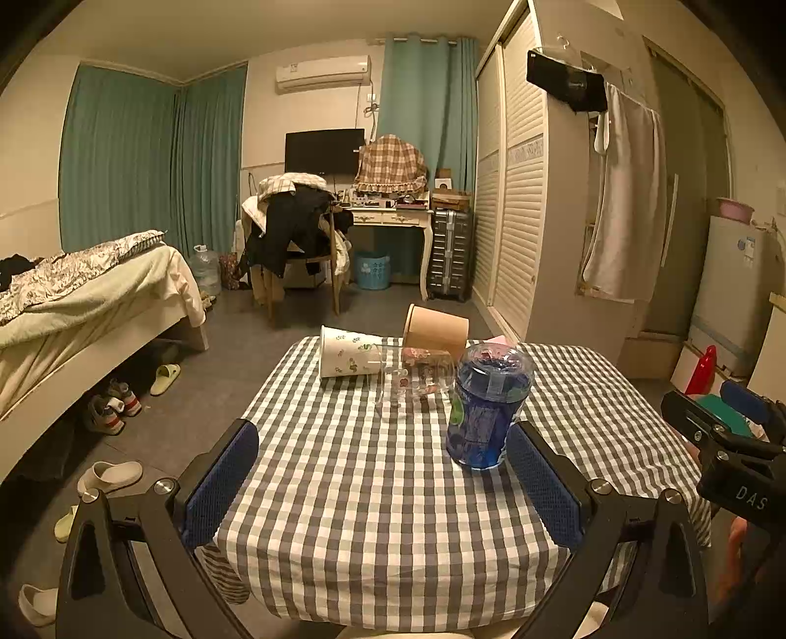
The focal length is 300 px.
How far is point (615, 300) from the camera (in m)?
1.08
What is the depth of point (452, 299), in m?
2.36
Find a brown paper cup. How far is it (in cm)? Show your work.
Position in the image: (430, 329)
Edges: (405, 324), (466, 341)
Size in the image = sqrt((466 - 405)^2 + (341 - 324)^2) = 63 px
True size: about 8.6 cm
Depth = focal length * true size / size in the image = 300 * 8.6 / 63 = 41.0 cm
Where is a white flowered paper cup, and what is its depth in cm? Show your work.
Position in the image: (345, 351)
Edges: (320, 351), (381, 351)
Size in the image = 381 - 320 = 61 px
True size: about 7.9 cm
Depth = focal length * true size / size in the image = 300 * 7.9 / 61 = 38.9 cm
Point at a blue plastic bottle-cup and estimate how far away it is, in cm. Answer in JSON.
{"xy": [495, 376], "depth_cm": 22.7}
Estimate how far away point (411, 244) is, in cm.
246.3
